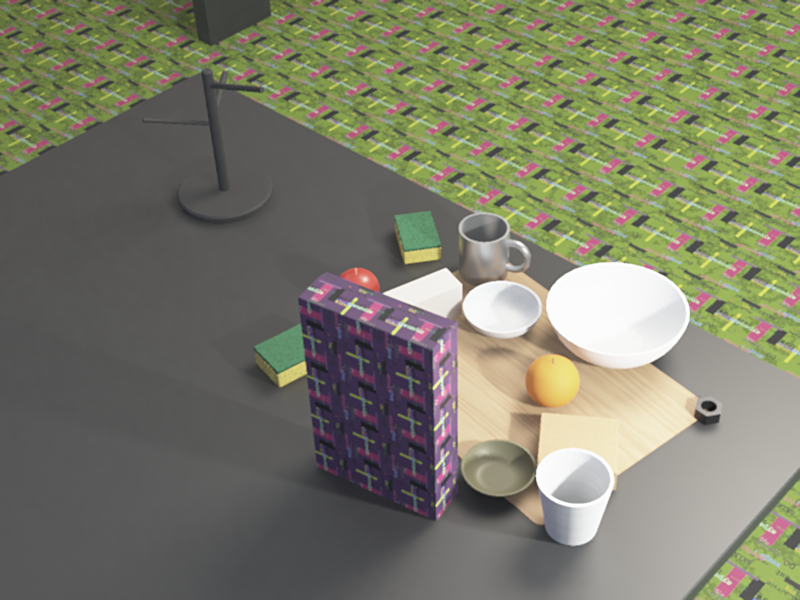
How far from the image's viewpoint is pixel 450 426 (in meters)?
1.427

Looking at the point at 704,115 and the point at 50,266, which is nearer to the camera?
the point at 50,266

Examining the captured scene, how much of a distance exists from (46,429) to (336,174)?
2.164ft

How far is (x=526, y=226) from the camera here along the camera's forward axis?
3.412m

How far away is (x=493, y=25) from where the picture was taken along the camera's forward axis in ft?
13.978

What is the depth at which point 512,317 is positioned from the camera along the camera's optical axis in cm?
175.3

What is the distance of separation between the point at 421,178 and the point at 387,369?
2270mm

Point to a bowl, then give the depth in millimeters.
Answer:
(617, 314), 1744 millimeters

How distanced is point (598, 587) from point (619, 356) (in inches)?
12.55

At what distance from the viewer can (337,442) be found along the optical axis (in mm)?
1506

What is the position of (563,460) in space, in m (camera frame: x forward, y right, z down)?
(1.460, 0.190, 0.187)

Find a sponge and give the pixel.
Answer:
(417,237)

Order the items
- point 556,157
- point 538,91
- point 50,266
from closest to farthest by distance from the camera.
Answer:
1. point 50,266
2. point 556,157
3. point 538,91

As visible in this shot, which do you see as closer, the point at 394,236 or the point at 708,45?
the point at 394,236

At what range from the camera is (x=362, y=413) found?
1.443 m

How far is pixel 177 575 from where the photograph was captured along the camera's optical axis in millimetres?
1444

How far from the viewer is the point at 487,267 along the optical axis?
5.862ft

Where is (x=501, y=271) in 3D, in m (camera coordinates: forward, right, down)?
(1.803, 0.146, -0.041)

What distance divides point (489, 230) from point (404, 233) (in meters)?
0.130
